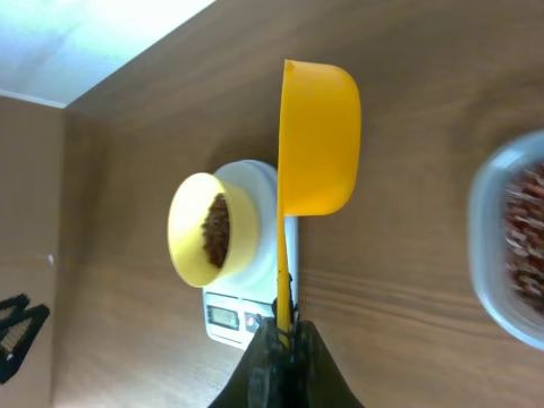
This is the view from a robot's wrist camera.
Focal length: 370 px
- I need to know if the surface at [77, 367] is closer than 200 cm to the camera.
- yes
